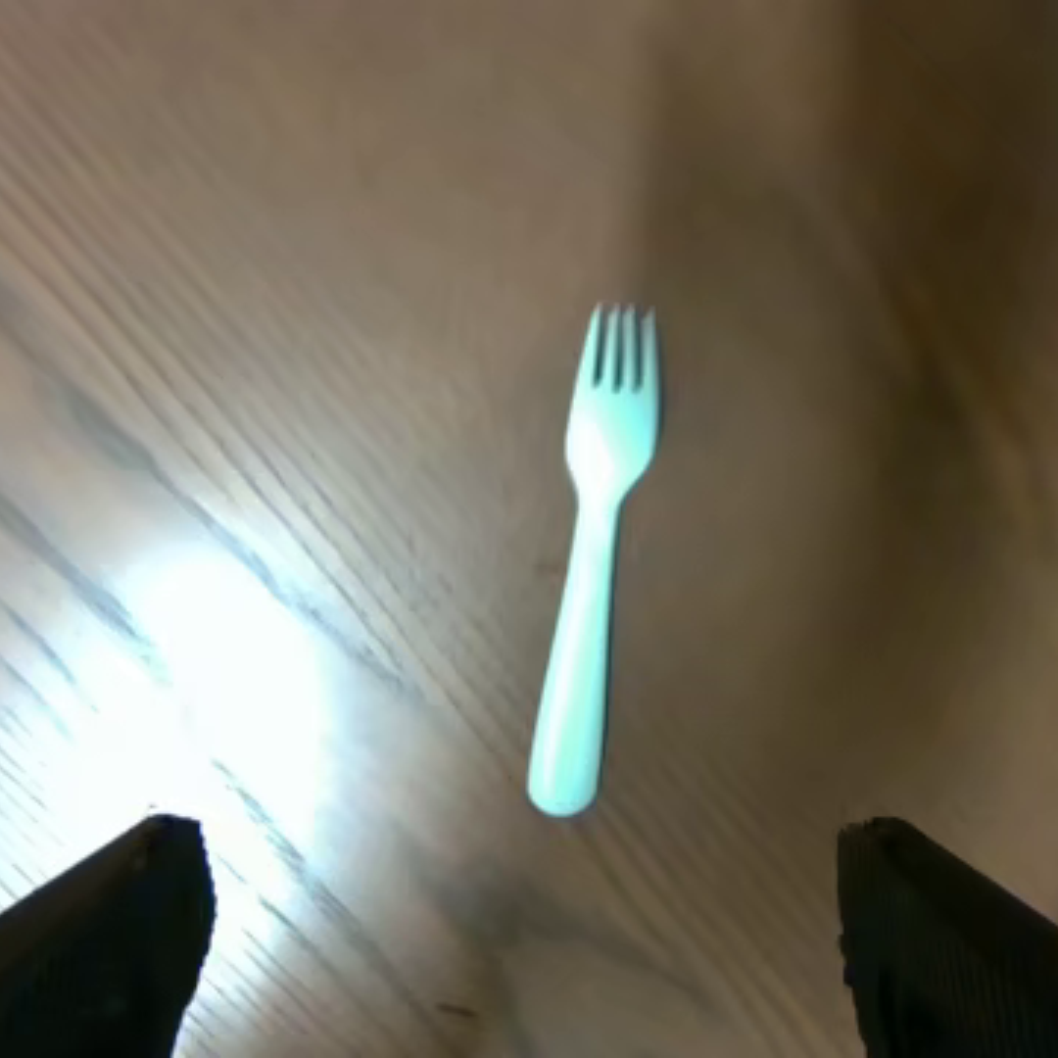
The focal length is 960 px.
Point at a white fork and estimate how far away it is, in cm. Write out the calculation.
Pixel: (615, 386)
Endpoints: (557, 816), (630, 306)
Size in pixels = √((630 − 557)² + (816 − 306)²) = 515 px
True size ≈ 16.4 cm
Distance from the camera = focal length × true size / size in pixels = 960 × 16.4 / 515 = 30.6 cm
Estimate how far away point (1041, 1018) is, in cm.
6.0
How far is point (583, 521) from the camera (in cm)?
29.8
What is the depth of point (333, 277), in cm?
28.3
